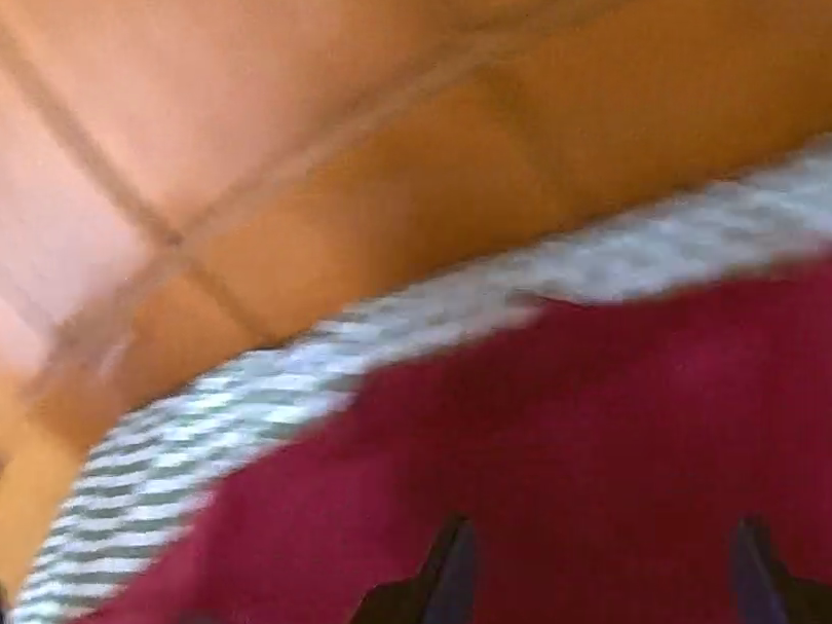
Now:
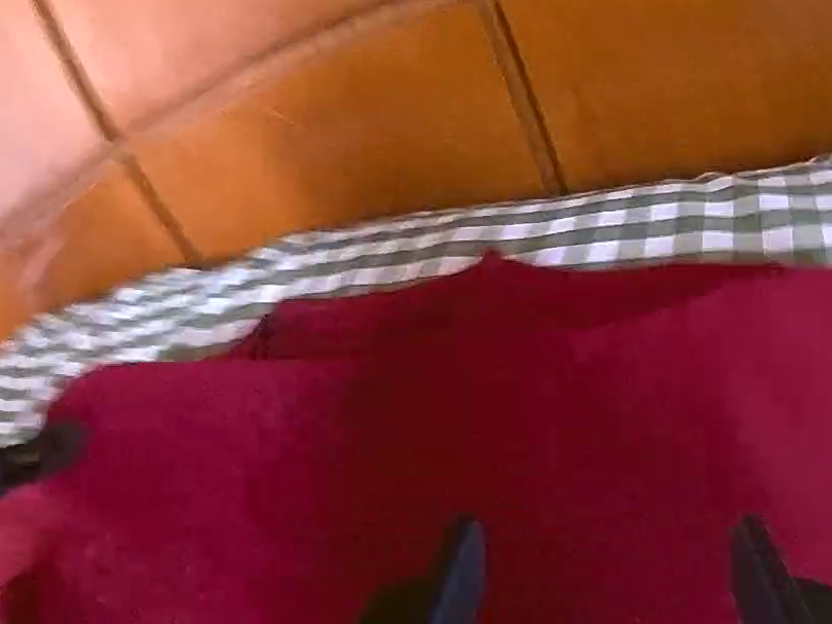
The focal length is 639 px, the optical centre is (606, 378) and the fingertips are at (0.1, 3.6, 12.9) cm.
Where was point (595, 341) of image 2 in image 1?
[636, 360]
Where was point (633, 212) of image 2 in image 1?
[659, 229]
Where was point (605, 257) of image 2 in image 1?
[639, 275]
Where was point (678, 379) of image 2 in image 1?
[709, 386]
